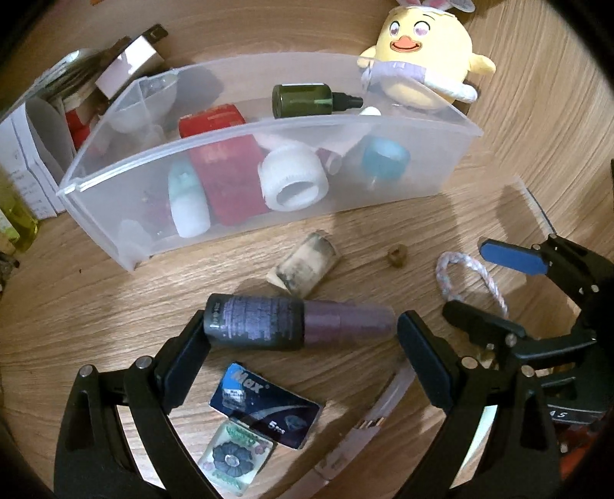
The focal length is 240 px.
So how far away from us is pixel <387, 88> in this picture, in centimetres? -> 19.8 cm
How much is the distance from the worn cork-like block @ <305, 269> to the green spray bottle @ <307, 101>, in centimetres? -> 16.0 cm
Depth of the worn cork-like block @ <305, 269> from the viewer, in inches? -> 4.9 in
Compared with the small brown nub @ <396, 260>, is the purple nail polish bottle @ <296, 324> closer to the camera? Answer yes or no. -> Yes
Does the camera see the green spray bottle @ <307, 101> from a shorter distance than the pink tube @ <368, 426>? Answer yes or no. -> No
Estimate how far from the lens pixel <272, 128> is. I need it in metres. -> 0.086 m
